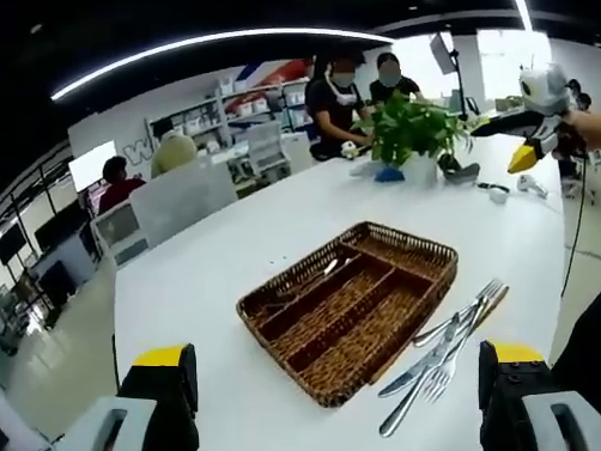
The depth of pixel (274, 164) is 2972 mm.
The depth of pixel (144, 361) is 82 mm.
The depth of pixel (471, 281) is 381 mm.
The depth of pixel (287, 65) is 5292 mm.
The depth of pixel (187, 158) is 2131 mm.
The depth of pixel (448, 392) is 229 mm.
